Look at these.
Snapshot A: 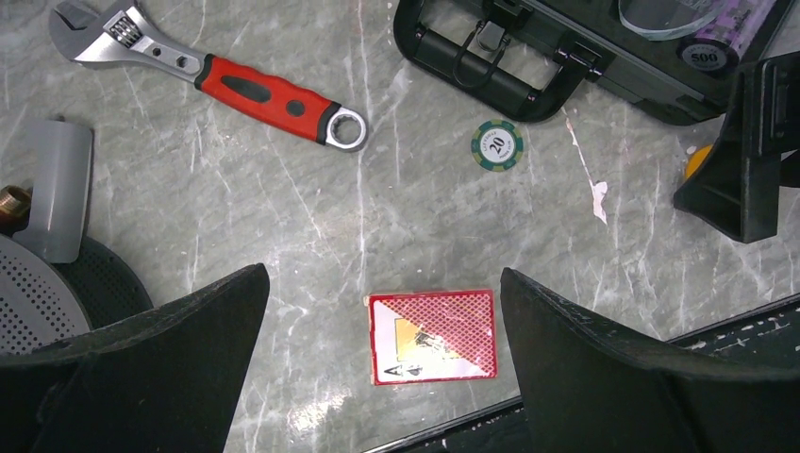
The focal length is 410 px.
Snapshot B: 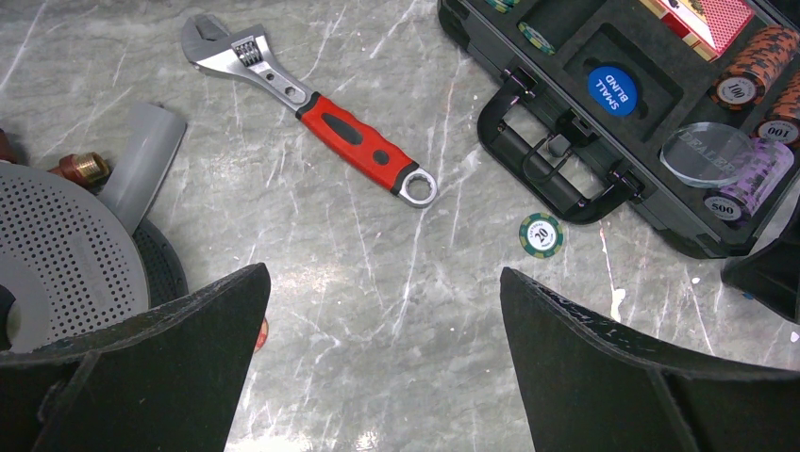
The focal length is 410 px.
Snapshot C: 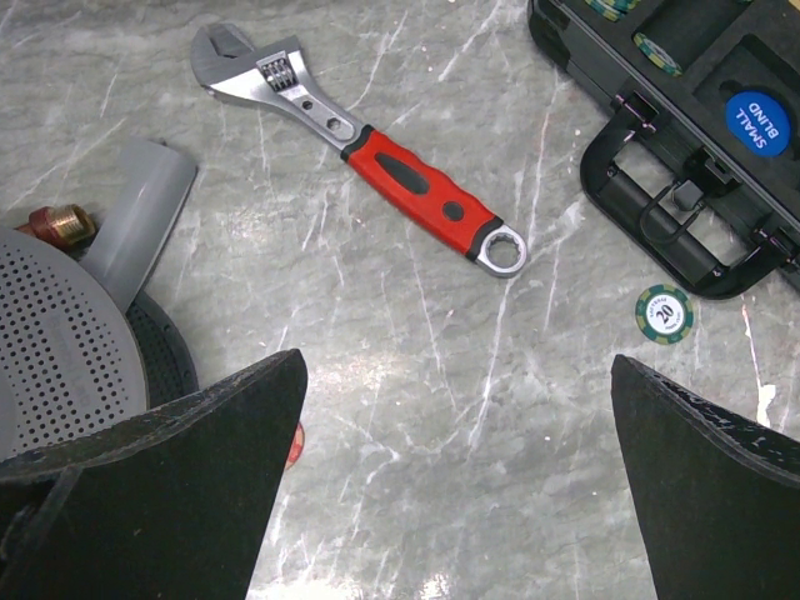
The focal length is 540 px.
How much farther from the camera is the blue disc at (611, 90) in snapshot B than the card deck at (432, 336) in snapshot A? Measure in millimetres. 57 mm
